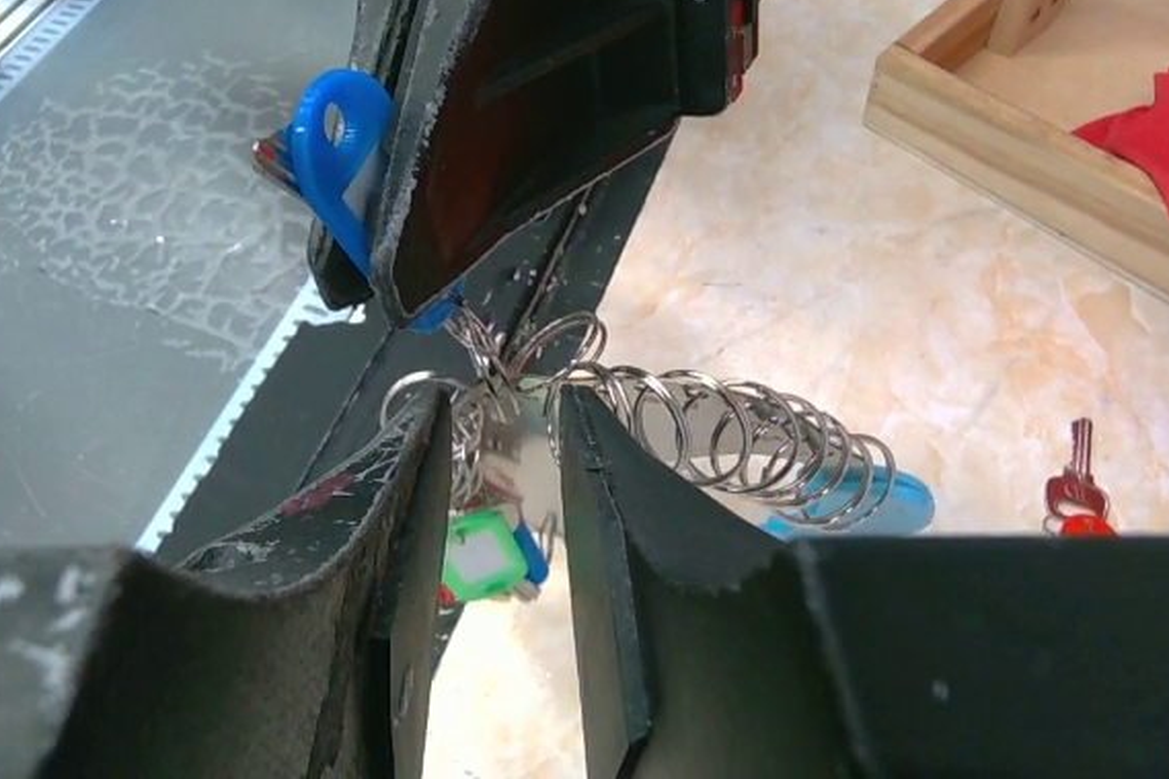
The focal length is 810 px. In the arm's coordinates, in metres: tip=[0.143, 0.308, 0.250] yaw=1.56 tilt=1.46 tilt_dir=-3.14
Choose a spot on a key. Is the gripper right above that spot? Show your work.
Key: at (1071, 492)
Where the gripper would land: (588, 641)
Offset right in the image ≈ 0.215 m
Offset up in the image ≈ 0.053 m
Image right, in the arm's axes = (cos(yaw), sin(yaw)) = (cos(1.56), sin(1.56)) = (0.011, 1.000)
Image up, in the arm's axes = (-sin(yaw), cos(yaw)) = (-1.000, 0.011)
Move = offset right × image right + offset up × image up = 0.215 × (0.011, 1.000) + 0.053 × (-1.000, 0.011) = (-0.051, 0.216) m
Target = tip + move = (0.143, 0.308) + (-0.051, 0.216) = (0.092, 0.524) m
Distance to move = √((-0.051)² + 0.216²) = 0.222 m
Lined up (within 0.02 m)? 0.222 ≥ 0.02, so no
